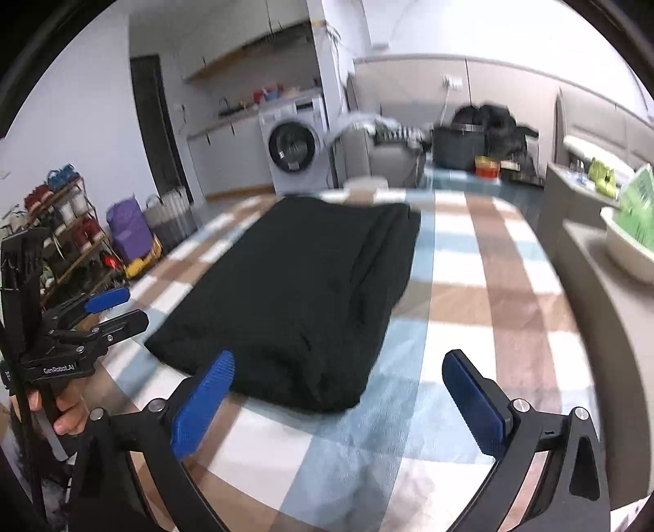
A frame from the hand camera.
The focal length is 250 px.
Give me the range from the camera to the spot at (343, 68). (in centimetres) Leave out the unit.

168

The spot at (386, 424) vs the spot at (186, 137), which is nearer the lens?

spot at (386, 424)

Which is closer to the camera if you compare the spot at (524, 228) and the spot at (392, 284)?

spot at (392, 284)

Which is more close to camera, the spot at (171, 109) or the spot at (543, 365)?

spot at (543, 365)

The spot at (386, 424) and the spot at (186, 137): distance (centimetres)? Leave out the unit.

360

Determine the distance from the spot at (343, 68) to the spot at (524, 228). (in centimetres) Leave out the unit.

227

